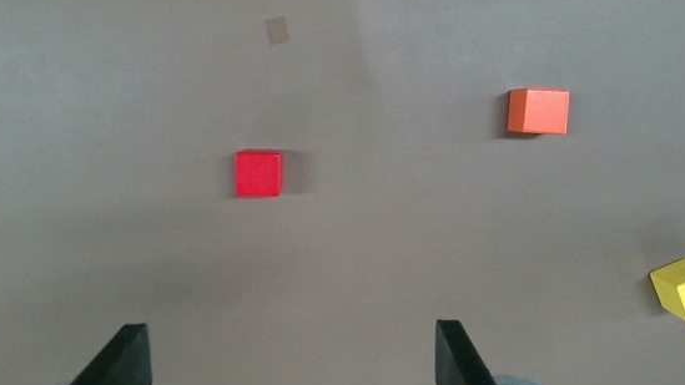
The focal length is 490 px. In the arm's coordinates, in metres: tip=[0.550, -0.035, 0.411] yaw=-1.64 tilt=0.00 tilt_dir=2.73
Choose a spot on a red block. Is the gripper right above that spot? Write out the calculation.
Red block: at (260, 167)
Where the gripper would land: (318, 168)
Offset right in the picture ≈ -0.063 m
Offset up in the picture ≈ 0.008 m
Picture right, in the arm's axes = (cos(yaw), sin(yaw)) = (cos(-1.64), sin(-1.64)) = (-0.069, -0.998)
Picture up, in the arm's axes = (-sin(yaw), cos(yaw)) = (0.998, -0.069)
Move = offset right · picture right + offset up · picture up = -0.063 · (-0.069, -0.998) + 0.008 · (0.998, -0.069) = (0.012, 0.062) m
New position = tip + move = (0.550, -0.035) + (0.012, 0.062) = (0.562, 0.027) m
Length of the move = √(0.012² + 0.062²) = 0.063 m
Lined up (within 0.02 m)? 0.063 ≥ 0.02, so no
